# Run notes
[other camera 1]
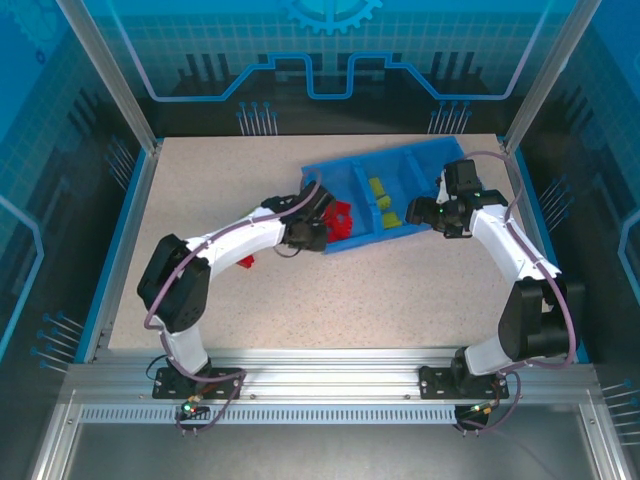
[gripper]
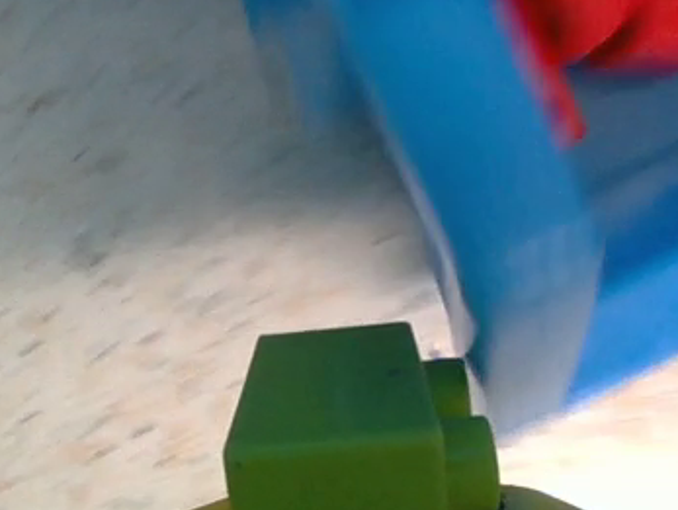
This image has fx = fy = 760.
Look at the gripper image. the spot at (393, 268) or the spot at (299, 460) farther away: The spot at (393, 268).
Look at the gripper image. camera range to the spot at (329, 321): 171 millimeters.
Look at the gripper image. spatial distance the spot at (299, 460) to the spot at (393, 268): 110 millimeters.
